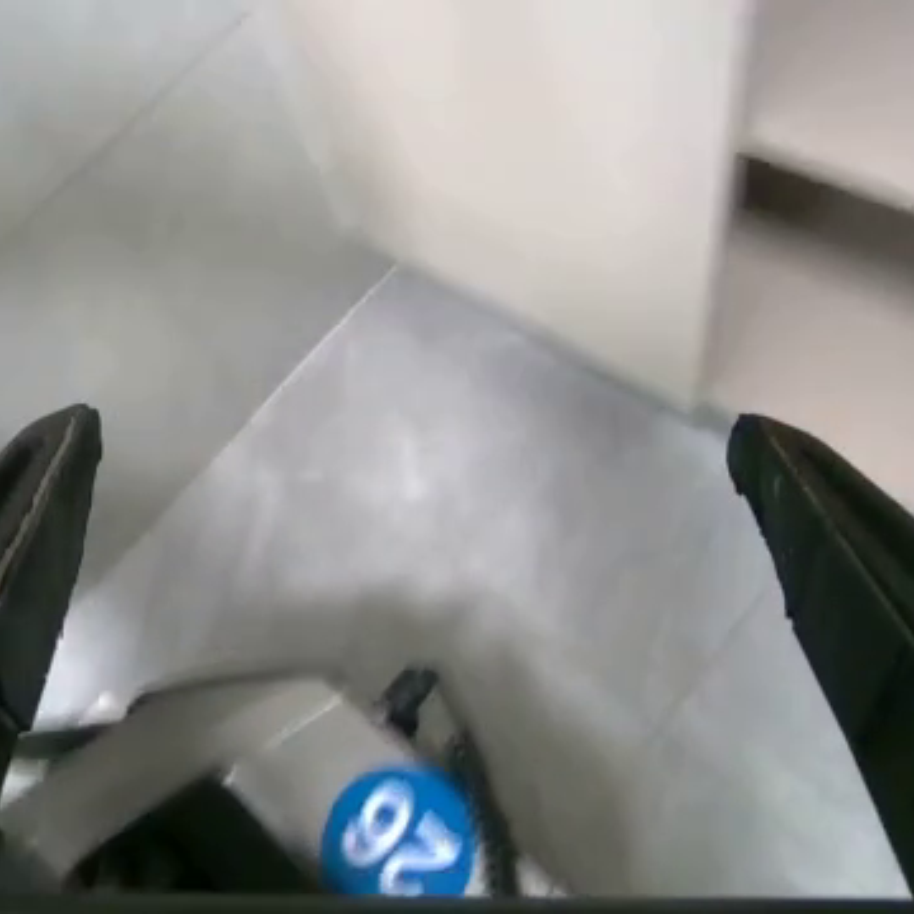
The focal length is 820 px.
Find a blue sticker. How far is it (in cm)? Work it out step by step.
Position in the image: (399, 834)
Edges: (326, 831), (473, 831)
Span in pixels = 473 - 326 = 147 px
Real span ≈ 9.6 cm
Distance = focal length * real span / span in pixels = 820 * 9.6 / 147 = 53.6 cm
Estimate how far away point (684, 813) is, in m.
0.685
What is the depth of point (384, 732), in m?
0.552
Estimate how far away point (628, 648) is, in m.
0.749
